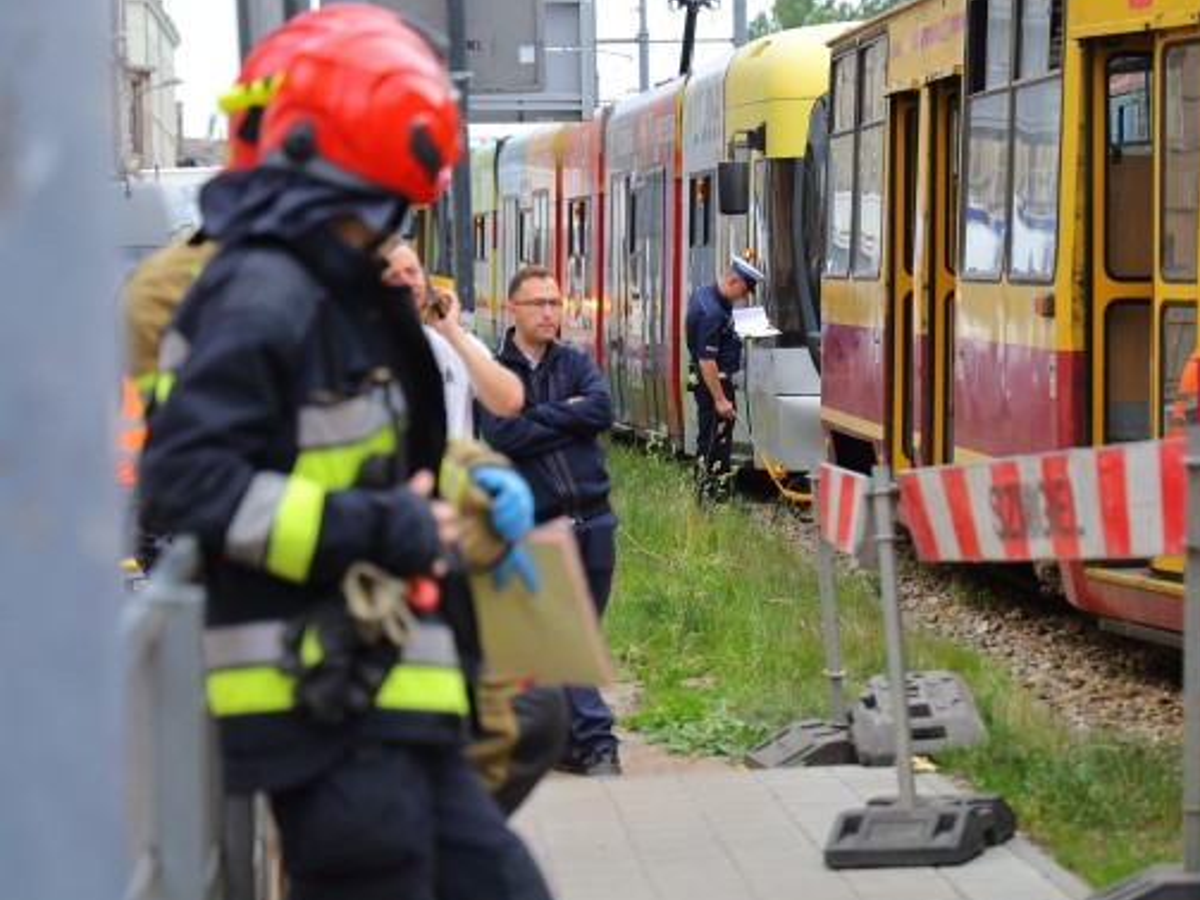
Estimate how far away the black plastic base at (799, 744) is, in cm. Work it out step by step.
Endpoints: (742, 758), (855, 753)
True size ≈ 36.1 cm
Size in pixels = √((855 − 742)² + (758 − 753)²) = 113 px
Focal length ≈ 5020 px
Depth = focal length × true size / size in pixels = 5020 × 36.1 / 113 = 1603.7 cm
